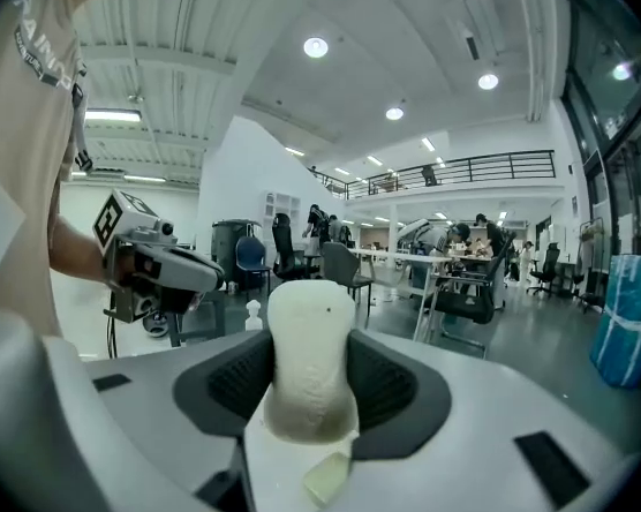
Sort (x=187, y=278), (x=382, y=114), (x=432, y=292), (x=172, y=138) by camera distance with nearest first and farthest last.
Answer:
(x=187, y=278), (x=432, y=292), (x=172, y=138), (x=382, y=114)

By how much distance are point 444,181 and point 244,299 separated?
6660mm

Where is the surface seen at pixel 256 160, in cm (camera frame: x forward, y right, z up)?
(339.6, -141.9, 212.7)

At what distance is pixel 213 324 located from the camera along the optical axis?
1.200 m

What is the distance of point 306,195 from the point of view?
4617 millimetres

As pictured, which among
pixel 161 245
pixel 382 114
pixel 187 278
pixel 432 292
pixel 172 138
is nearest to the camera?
pixel 187 278

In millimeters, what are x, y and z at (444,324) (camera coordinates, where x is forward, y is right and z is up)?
(1693, 1405, -787)

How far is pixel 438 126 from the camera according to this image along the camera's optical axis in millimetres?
4479

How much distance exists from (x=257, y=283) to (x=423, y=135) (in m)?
7.214

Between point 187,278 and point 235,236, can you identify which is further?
point 235,236

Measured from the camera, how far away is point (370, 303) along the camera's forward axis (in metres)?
2.413

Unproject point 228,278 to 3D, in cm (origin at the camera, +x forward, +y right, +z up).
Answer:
(233.5, -133.5, -34.2)

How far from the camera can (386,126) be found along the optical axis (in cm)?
557.8

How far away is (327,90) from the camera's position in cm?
417.5

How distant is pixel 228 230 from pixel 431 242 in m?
2.696

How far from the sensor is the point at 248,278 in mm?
2461

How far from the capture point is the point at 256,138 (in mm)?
3330

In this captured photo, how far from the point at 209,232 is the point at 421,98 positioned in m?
7.127

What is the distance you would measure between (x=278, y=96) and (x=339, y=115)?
237.8 cm

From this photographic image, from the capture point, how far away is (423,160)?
22.695 feet

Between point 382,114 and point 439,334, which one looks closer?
point 439,334

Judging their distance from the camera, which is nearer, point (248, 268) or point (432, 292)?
point (432, 292)

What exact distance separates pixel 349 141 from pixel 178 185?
280.47 inches
